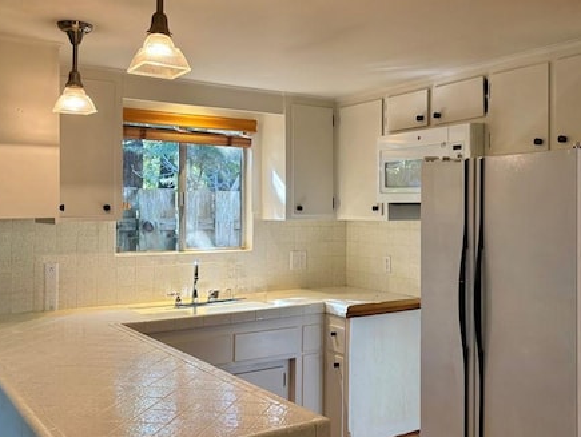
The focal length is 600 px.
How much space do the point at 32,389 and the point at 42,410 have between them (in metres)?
0.21

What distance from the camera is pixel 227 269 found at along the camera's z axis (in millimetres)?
4014

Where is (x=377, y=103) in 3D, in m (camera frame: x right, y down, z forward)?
(0.54, -0.72, 3.72)

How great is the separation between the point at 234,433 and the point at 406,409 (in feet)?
8.47

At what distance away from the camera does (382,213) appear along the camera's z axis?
3674 millimetres

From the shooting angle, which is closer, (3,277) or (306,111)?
(3,277)

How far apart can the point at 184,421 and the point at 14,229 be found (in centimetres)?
222

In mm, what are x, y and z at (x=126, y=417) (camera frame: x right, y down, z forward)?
(-399, 486, 1529)

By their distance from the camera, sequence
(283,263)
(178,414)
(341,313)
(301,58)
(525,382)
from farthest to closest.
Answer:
(283,263) → (341,313) → (301,58) → (525,382) → (178,414)

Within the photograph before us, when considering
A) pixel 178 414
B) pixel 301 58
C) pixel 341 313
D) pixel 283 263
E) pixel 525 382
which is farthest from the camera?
pixel 283 263

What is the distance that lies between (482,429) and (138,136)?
8.40ft

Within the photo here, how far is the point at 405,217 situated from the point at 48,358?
7.12ft

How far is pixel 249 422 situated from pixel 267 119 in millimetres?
2890

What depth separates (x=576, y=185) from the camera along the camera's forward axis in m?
2.10

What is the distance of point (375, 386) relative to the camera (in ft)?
11.8

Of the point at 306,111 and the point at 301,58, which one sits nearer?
the point at 301,58

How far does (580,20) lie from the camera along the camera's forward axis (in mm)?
2255

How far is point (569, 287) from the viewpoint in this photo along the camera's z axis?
2.12 m

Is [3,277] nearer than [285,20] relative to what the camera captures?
No

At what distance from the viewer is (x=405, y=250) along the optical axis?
3.95 meters

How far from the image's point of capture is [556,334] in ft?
7.10

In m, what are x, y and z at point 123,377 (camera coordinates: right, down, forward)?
(-0.50, 0.48, 1.89)

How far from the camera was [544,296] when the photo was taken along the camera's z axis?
7.25 feet
